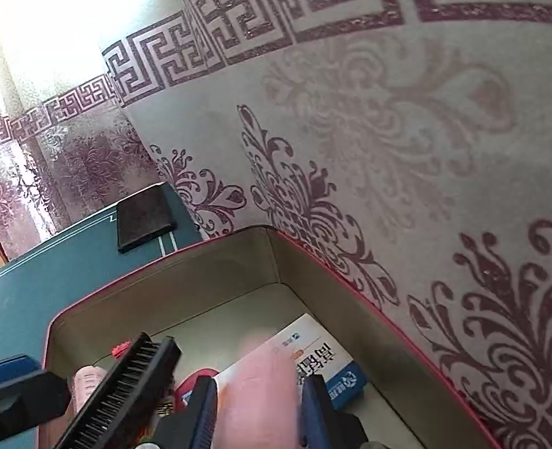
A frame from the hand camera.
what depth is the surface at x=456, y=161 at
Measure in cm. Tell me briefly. 6.9cm, roughly.
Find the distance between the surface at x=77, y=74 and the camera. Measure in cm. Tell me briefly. Roughly 46.9cm.
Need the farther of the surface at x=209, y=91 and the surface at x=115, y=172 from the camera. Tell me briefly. The surface at x=115, y=172 is the more distant one.
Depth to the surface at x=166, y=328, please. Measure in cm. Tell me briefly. The depth is 25.4cm.
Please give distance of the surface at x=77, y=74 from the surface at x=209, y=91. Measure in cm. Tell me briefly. 42.1cm
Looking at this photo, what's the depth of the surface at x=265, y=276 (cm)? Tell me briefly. The camera is 27.2cm from the surface at x=265, y=276.
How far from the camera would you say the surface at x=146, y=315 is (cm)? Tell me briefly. 24.3cm, roughly.
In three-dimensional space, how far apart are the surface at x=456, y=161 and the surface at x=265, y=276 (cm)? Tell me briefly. Roughly 21.6cm.
